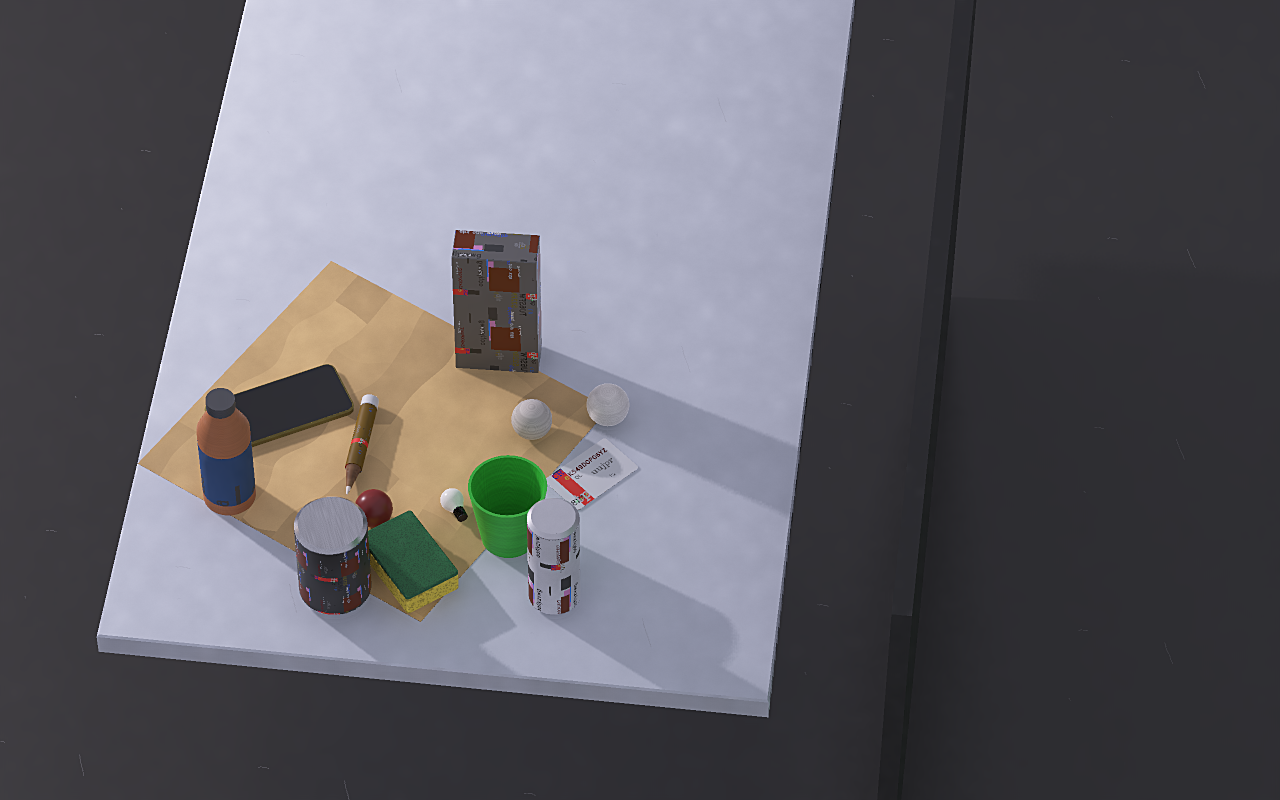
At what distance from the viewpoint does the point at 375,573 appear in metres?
4.868

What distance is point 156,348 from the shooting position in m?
5.892

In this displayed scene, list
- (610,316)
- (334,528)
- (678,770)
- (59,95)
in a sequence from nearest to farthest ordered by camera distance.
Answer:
(334,528) → (610,316) → (678,770) → (59,95)

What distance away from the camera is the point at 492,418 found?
499.8cm

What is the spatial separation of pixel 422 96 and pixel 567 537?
2.457 feet

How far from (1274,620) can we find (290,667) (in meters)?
1.375

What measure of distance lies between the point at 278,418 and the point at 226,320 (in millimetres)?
156

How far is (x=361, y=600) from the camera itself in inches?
190.20

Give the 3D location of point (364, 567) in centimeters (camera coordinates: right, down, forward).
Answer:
(-27.9, 16.9, 480.0)

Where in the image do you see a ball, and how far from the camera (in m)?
[607,404], 4.959 m

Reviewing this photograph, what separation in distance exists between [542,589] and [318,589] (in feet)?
0.743

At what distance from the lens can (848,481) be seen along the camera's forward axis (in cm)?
576.4

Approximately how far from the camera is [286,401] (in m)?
5.001

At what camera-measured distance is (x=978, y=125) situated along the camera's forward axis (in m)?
6.136

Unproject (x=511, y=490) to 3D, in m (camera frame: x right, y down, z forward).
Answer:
(-0.132, 0.093, 4.889)

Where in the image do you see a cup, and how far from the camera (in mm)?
(505, 502), 4900 mm

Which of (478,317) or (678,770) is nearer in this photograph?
(478,317)

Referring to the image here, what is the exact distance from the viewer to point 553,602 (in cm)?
481.5

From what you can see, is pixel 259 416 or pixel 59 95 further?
pixel 59 95
